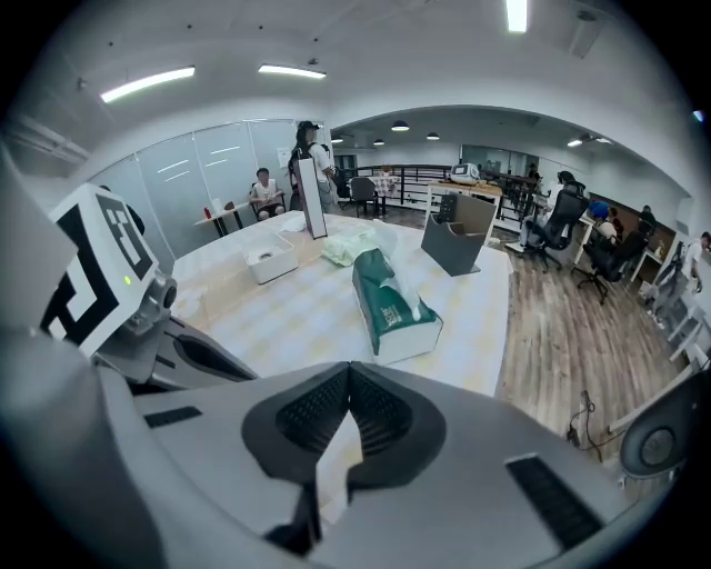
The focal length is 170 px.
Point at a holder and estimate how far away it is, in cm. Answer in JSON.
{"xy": [273, 261], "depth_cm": 38.6}
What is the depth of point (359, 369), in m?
0.094
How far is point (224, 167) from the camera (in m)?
2.405
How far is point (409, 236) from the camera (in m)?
0.543
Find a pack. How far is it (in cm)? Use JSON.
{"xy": [389, 307], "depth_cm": 18.4}
